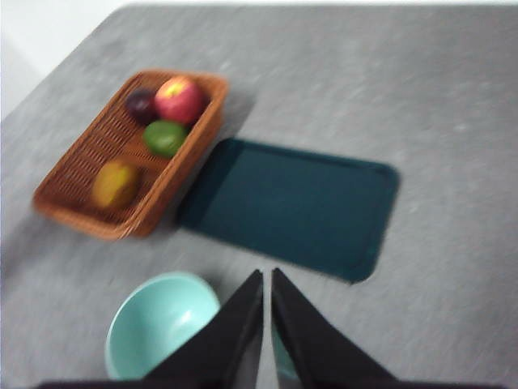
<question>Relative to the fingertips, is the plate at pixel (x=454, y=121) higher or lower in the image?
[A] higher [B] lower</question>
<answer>[A] higher</answer>
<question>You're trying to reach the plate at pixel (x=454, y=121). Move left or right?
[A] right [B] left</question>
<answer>[A] right</answer>
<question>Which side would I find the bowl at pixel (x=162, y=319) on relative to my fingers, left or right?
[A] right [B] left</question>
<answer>[B] left</answer>
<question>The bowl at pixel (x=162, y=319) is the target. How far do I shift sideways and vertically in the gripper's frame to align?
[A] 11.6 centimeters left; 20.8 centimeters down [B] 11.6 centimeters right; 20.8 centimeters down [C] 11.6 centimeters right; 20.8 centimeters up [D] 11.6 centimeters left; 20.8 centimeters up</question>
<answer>[A] 11.6 centimeters left; 20.8 centimeters down</answer>
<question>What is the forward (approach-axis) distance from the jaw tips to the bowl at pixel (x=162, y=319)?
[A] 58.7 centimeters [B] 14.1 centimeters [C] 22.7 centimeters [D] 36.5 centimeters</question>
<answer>[C] 22.7 centimeters</answer>
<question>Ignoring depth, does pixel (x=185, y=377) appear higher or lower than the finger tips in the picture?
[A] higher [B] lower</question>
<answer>[B] lower</answer>
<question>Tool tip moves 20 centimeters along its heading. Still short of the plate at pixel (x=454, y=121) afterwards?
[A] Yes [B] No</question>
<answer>[A] Yes</answer>
